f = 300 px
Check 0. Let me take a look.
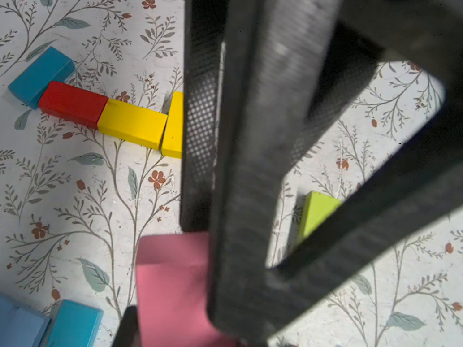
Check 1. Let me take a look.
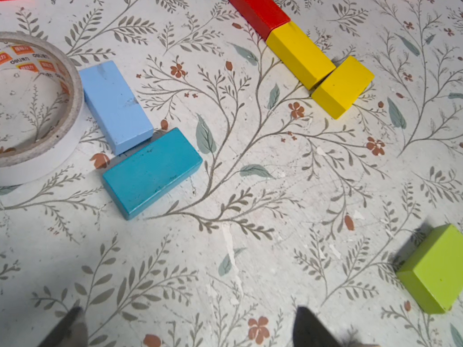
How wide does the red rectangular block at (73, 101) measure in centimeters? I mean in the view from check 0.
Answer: 3.1 centimetres or so.
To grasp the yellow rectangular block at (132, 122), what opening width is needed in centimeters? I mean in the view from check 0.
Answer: Roughly 3.4 centimetres.
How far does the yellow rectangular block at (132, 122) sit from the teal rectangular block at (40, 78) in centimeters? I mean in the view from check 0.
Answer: ~10.4 centimetres
